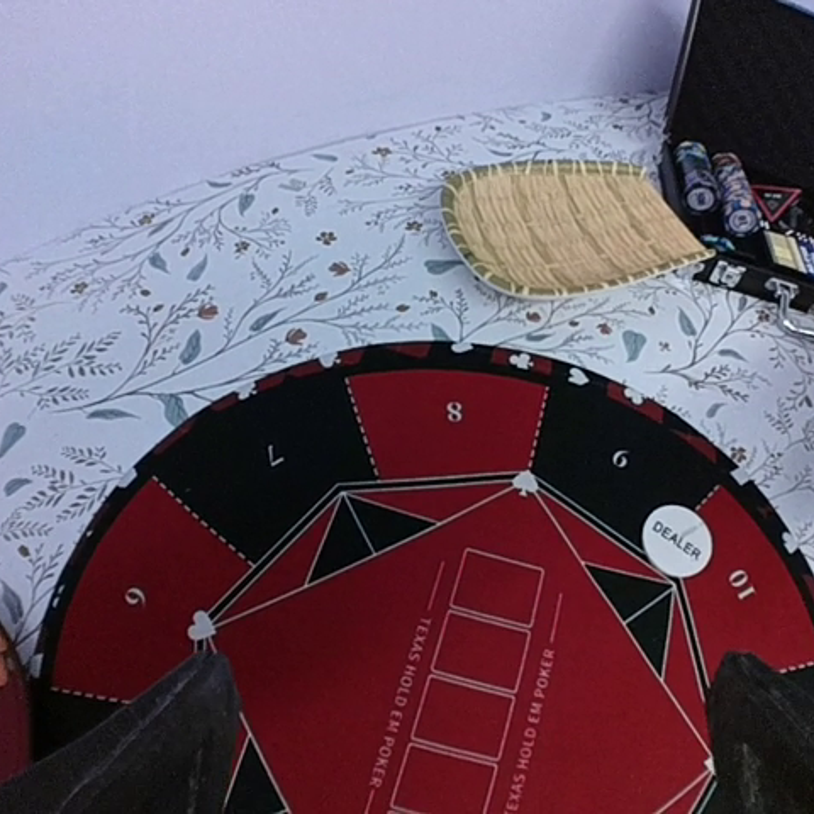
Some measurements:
fingertip-to-oval woven tray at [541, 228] distance = 43.4cm
